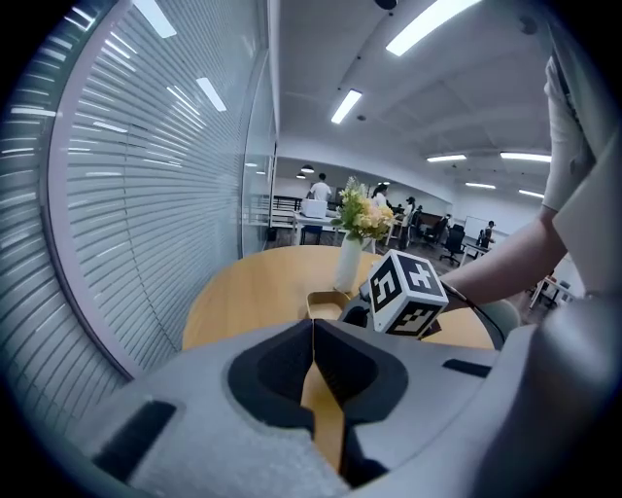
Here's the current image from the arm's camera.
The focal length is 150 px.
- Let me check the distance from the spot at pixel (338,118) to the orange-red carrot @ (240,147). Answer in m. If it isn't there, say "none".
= none
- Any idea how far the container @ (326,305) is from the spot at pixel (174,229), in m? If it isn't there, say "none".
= 0.52
